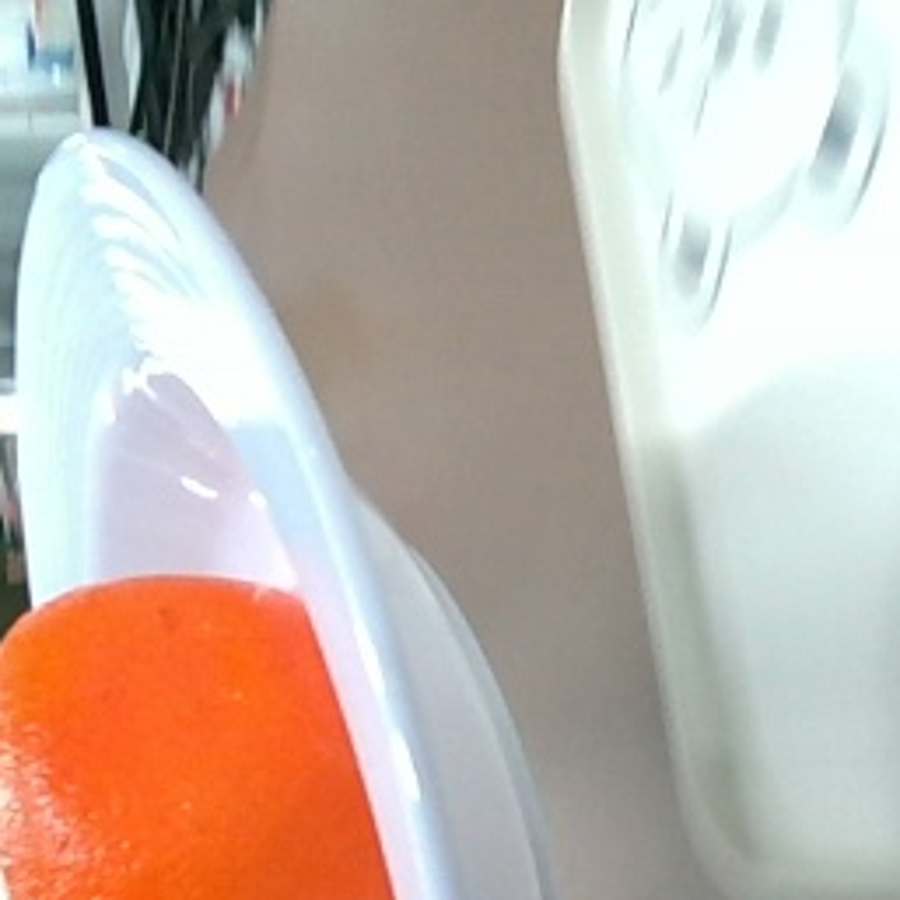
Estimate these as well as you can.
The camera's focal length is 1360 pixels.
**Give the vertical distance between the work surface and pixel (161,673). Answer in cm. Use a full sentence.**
Relative to the work surface, the height of pixel (161,673) is 16.8 cm.

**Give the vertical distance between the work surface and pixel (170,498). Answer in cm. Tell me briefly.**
Pixel (170,498) is 15.8 cm above the work surface.

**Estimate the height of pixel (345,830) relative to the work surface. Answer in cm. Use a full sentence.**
Measured up from the work surface, pixel (345,830) is at 15.0 cm.

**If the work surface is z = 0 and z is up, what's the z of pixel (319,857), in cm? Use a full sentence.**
Measured up from the work surface, pixel (319,857) is at 15.3 cm.

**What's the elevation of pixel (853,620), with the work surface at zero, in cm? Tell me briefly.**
Pixel (853,620) is 0.0 cm above the work surface.

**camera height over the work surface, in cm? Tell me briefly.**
The lens's height over the work surface is 18.7 cm.

